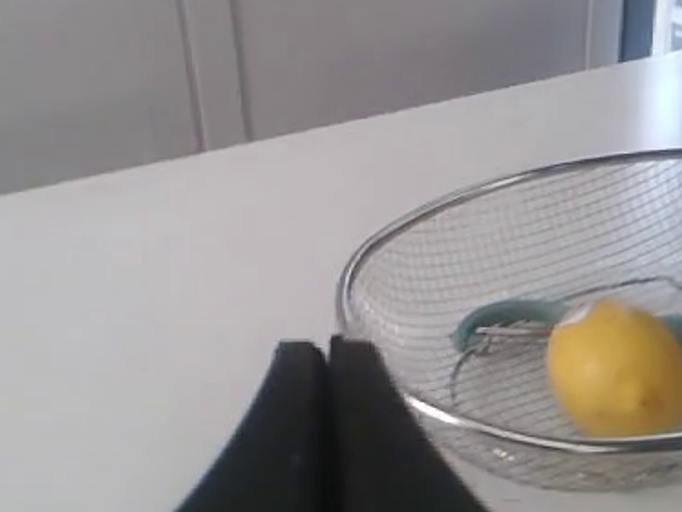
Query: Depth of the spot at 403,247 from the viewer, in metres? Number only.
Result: 0.49
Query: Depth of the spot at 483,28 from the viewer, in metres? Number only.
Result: 1.02
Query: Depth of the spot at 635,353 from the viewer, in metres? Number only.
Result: 0.36
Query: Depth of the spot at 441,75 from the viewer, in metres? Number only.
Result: 1.03
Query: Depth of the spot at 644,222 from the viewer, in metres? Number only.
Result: 0.53
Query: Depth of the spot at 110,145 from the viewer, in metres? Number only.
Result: 0.90
